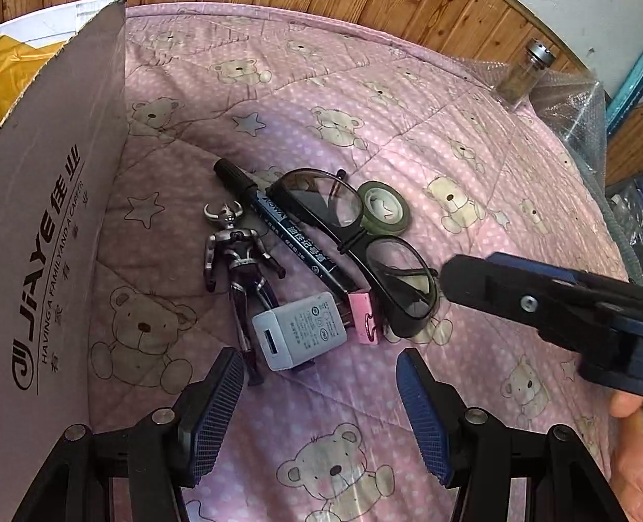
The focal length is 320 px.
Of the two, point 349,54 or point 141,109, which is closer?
point 141,109

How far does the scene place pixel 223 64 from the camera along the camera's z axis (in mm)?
294

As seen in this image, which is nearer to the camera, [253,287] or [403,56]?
[253,287]

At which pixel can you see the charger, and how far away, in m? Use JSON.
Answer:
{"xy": [299, 331], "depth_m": 0.152}

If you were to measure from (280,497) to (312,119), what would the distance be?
0.30m

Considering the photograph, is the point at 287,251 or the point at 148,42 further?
the point at 148,42

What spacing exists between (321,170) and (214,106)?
120 millimetres

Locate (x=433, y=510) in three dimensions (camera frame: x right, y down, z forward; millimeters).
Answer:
(72, 158, 146)

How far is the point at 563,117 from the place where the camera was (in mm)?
644

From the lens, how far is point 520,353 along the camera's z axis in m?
0.23

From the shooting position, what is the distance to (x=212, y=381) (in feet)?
0.30

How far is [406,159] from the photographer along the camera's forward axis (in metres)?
0.29

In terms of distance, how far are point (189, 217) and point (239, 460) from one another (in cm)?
14.9

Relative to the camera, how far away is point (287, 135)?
0.26 m

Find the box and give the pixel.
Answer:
[25, 250]

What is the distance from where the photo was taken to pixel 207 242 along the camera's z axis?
7.25 inches

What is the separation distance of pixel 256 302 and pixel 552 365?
27.9 cm

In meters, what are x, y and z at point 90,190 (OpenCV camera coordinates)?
(-0.123, -0.039, 0.135)

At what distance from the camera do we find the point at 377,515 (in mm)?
138
